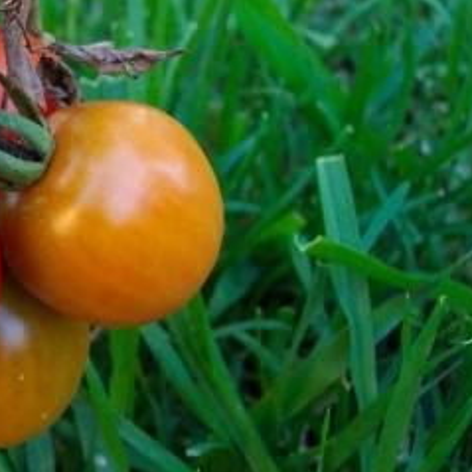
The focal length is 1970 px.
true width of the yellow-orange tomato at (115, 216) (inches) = 1.6
